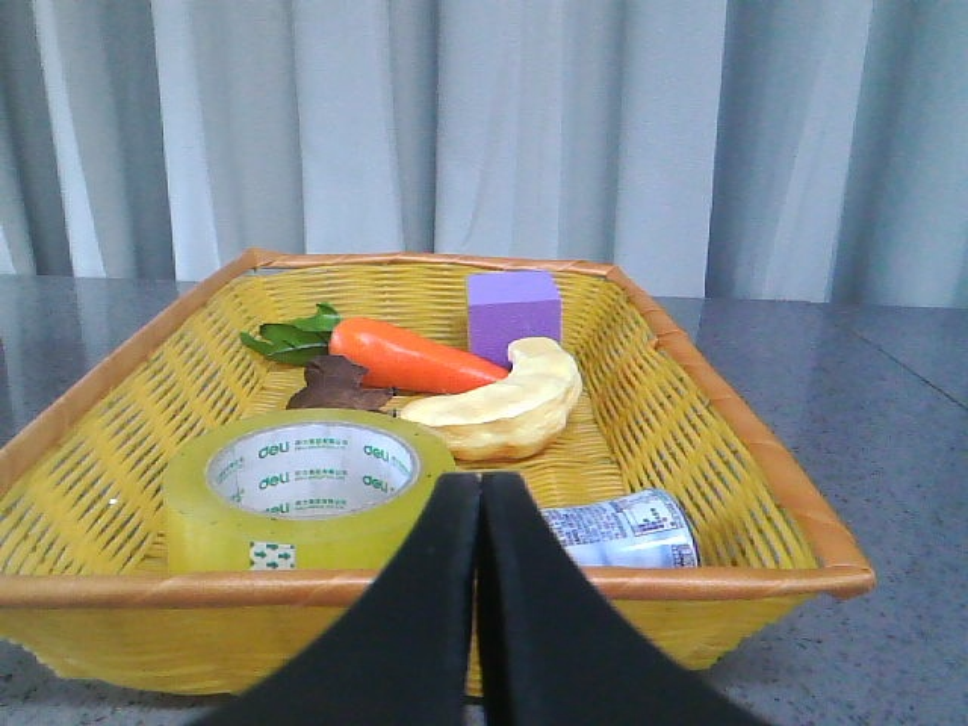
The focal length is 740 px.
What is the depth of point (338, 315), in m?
0.516
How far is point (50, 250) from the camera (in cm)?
75.2
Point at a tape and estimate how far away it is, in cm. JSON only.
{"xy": [313, 487], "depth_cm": 29.2}
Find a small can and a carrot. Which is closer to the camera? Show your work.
Small can: pixel (632, 530), depth: about 24.4 cm
Carrot: pixel (398, 356), depth: about 44.0 cm
Depths: 24.4 < 44.0
Closer: small can
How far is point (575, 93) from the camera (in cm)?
69.5
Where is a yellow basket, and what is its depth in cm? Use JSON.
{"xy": [88, 598], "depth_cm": 19.3}
